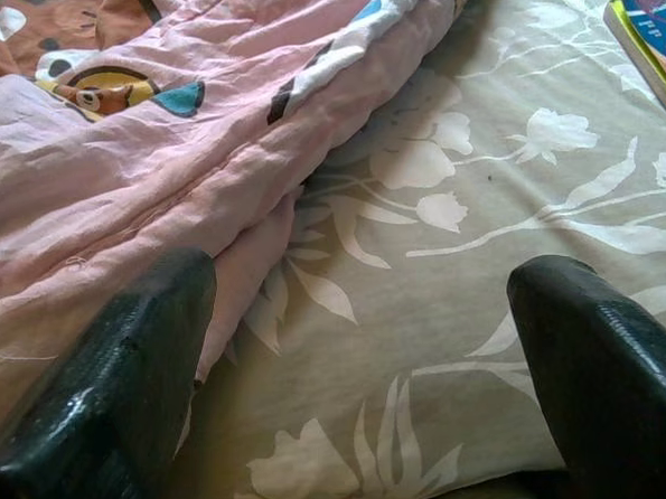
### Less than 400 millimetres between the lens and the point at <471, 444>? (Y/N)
Y.

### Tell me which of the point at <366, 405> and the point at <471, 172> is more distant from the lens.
The point at <471, 172>.

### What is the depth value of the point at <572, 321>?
Approximately 76 millimetres.

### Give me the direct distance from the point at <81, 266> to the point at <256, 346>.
Approximately 98 millimetres.

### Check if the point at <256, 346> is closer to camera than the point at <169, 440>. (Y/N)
N.

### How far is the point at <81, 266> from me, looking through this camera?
Approximately 185 millimetres.

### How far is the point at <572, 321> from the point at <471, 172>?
Approximately 227 millimetres.

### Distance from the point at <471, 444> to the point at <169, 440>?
Approximately 205 millimetres.

